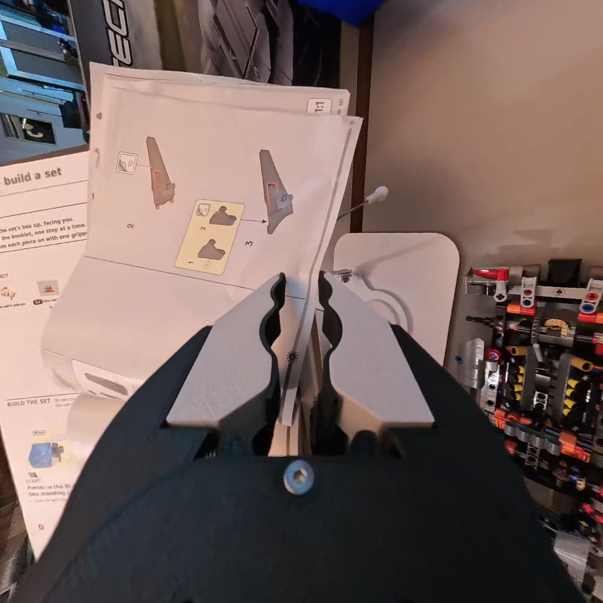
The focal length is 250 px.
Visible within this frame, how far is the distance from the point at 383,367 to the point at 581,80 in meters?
0.263

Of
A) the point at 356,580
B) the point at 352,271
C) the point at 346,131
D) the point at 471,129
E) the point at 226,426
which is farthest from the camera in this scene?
the point at 352,271

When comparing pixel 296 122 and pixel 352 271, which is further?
pixel 352 271

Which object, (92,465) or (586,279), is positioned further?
(586,279)

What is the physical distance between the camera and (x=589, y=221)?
0.604 feet

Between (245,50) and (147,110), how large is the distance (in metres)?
0.139

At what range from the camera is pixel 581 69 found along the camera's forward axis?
176 millimetres

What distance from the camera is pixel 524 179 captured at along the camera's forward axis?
0.207 metres

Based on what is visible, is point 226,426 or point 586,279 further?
point 586,279

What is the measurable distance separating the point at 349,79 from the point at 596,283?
1.084ft

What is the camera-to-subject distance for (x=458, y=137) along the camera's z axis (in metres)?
0.237

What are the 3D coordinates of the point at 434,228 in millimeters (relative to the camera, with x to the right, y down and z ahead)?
(140, -77, 267)

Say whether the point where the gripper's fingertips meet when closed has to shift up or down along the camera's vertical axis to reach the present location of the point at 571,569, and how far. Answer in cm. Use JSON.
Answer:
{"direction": "down", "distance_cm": 20.8}

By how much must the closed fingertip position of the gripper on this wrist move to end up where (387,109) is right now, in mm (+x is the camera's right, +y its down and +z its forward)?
(96, -201, 133)

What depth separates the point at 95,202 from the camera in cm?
19.7

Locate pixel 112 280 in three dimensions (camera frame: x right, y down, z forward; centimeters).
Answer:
(-13.6, -1.5, 18.1)

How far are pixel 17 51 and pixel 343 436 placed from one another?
1317 mm

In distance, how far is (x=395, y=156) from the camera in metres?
0.286

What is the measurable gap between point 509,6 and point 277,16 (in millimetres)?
211

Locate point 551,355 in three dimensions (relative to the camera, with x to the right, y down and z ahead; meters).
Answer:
(0.191, 0.042, 0.194)

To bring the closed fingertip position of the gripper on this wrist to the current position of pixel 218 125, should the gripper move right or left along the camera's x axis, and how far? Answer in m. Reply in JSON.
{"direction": "left", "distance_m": 0.060}

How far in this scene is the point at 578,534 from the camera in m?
0.183

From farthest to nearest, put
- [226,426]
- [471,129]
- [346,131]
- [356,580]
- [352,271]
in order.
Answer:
[352,271]
[471,129]
[346,131]
[226,426]
[356,580]

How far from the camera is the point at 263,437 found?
6.34 inches

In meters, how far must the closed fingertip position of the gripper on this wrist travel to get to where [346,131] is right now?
0.102

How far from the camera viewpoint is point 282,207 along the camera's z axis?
165 millimetres

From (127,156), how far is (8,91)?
7046 mm
